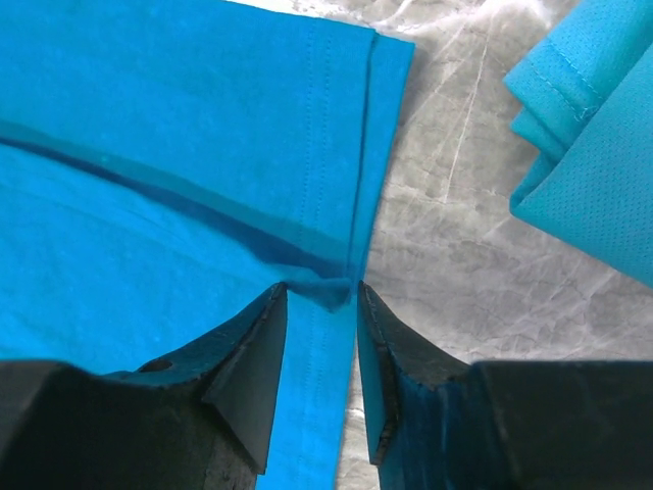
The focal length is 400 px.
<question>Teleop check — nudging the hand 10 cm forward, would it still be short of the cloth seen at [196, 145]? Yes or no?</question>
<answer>No</answer>
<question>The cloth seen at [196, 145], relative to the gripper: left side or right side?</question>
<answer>left</answer>
